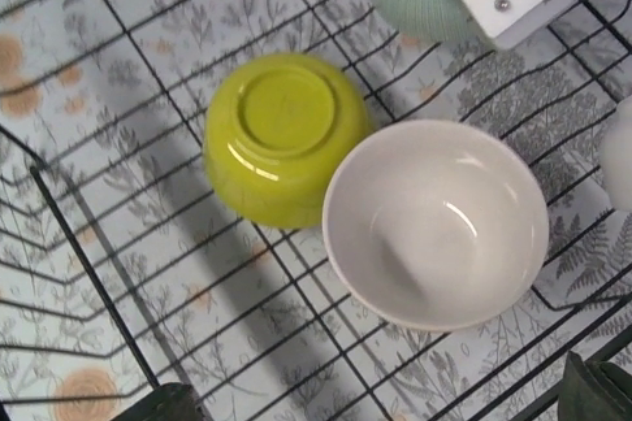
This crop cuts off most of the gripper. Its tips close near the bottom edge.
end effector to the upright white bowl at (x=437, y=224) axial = 9.2 inches
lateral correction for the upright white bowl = 1.3 inches right
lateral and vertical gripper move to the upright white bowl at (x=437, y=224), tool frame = 1.3 inches right / 3.1 inches down
